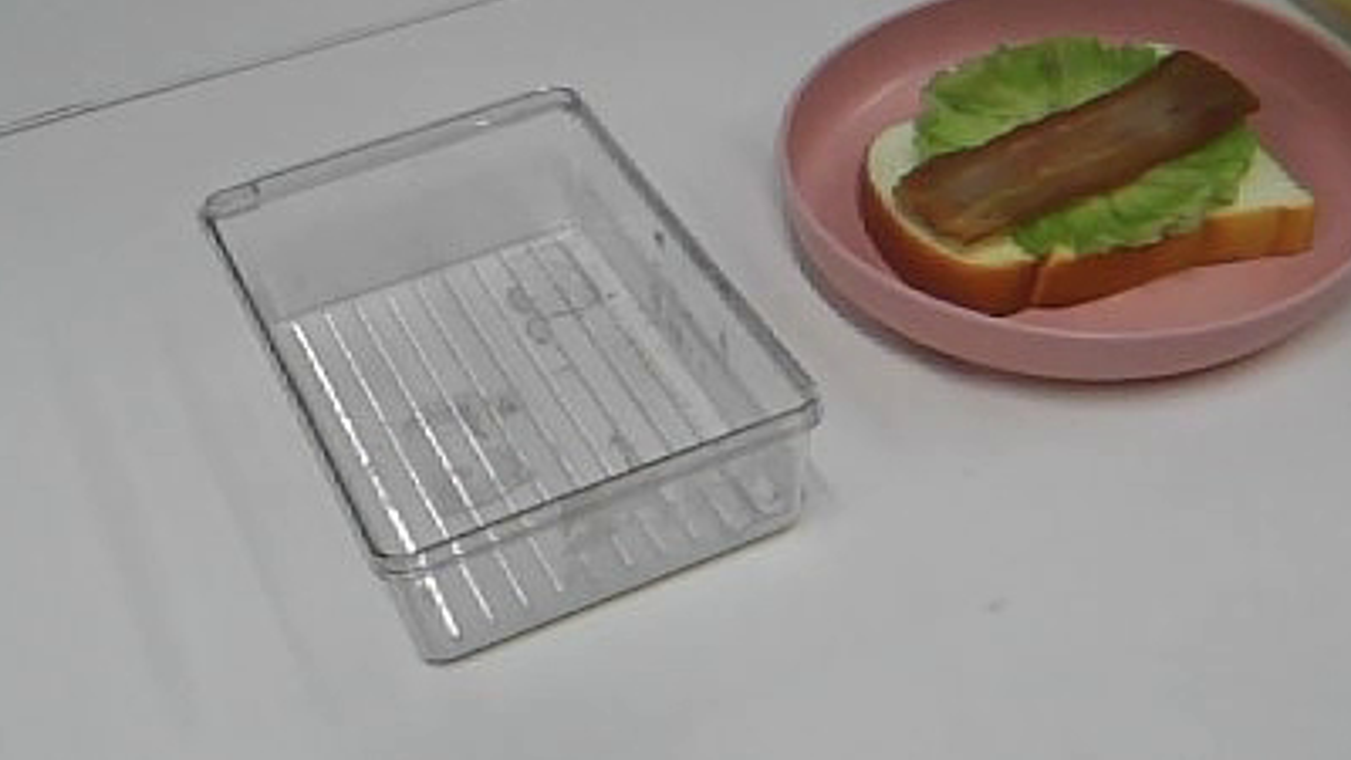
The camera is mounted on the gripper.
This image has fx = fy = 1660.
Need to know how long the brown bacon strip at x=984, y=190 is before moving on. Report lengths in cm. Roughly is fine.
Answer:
12 cm
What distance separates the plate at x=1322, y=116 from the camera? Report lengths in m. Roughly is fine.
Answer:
0.59 m
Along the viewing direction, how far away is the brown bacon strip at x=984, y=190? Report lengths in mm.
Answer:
549 mm
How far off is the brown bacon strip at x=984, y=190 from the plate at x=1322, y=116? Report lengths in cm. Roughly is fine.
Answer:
14 cm
